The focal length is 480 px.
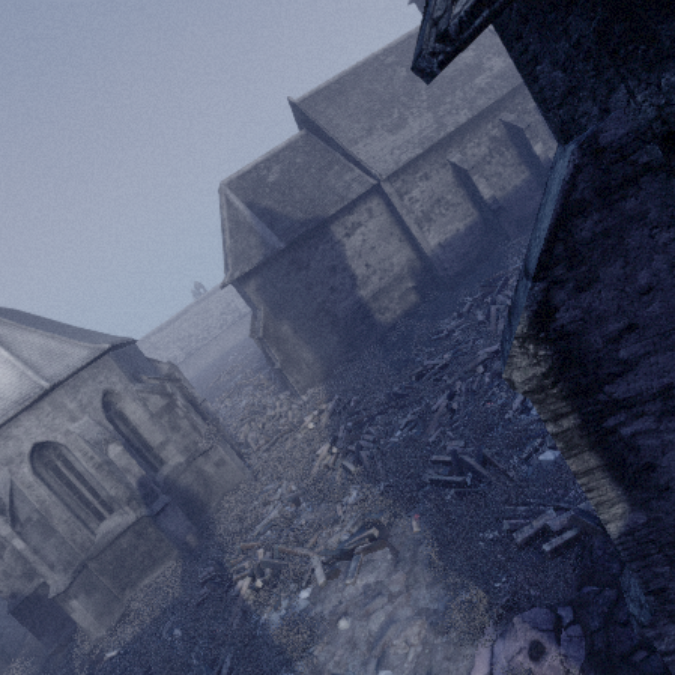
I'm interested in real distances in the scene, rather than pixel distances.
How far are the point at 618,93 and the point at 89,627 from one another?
19.4 meters

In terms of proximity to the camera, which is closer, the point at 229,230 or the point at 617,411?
the point at 617,411

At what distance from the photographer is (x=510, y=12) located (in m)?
2.92

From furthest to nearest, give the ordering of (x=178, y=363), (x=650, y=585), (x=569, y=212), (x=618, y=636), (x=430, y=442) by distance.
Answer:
(x=178, y=363) > (x=430, y=442) > (x=618, y=636) > (x=650, y=585) > (x=569, y=212)

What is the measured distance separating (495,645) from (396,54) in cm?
2965

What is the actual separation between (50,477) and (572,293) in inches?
711

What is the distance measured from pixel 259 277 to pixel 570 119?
22261 mm

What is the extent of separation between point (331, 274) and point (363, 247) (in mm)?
2253

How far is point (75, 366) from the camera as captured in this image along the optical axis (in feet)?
56.5

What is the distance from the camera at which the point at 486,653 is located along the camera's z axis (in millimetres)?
7499

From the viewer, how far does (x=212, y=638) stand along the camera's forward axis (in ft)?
38.6

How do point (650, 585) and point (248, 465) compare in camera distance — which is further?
point (248, 465)

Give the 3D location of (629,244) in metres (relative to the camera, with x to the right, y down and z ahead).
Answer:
(1.90, -0.61, 3.06)

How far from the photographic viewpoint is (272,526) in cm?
1504

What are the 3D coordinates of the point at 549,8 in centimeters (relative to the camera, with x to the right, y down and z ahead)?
(125, -195, 271)

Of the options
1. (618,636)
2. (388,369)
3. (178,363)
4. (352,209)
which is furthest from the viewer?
(178,363)

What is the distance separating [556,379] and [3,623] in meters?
26.3

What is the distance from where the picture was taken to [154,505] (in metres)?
16.4

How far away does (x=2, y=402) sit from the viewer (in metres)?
16.1

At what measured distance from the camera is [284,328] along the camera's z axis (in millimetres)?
25434

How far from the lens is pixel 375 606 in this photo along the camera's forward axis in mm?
9844

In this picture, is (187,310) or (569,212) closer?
(569,212)

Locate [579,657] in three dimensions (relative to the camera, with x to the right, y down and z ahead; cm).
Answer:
(308, 405, 629)
